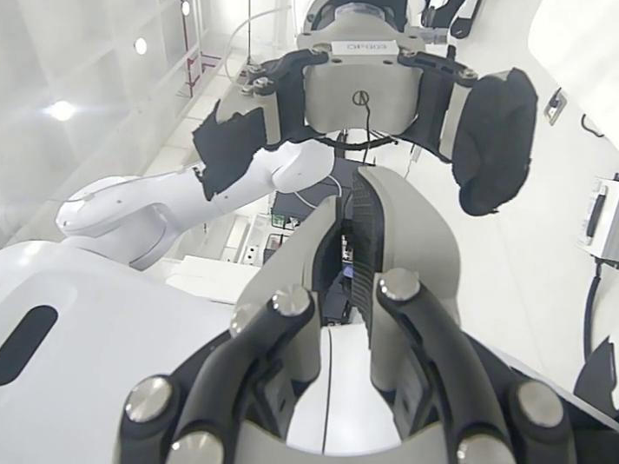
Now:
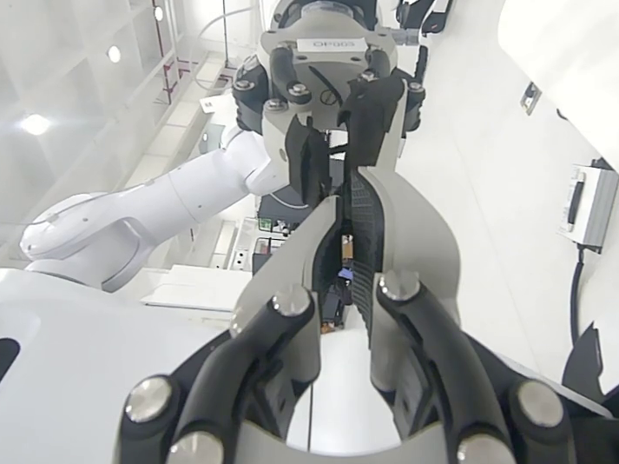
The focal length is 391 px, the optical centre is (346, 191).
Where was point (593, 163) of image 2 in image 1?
[616, 177]
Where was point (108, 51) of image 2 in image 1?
[135, 43]
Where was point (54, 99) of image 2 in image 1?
[81, 87]
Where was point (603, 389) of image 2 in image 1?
[616, 404]
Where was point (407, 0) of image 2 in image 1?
[433, 4]
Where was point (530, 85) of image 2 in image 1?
[556, 94]
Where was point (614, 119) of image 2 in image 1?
out of view
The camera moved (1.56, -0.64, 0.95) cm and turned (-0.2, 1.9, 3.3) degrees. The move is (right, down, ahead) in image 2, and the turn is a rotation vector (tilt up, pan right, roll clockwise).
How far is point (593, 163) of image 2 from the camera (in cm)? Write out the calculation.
Match in image 1: (616, 177)
Lens distortion: small
Without the rotation = (616, 177) rotated by (0.2, -1.9, -3.3) degrees = (596, 161)
Parallax in x = 596 − 593 = 3 px, too small to triangulate
Depth ≈ 124.6 cm
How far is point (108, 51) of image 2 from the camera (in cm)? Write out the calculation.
Match in image 1: (135, 43)
Lens distortion: small
Without the rotation = (135, 43) rotated by (0.2, -1.9, -3.3) degrees = (109, 52)
Parallax in x = 109 − 108 = 1 px, too small to triangulate
Depth ≈ 613.8 cm
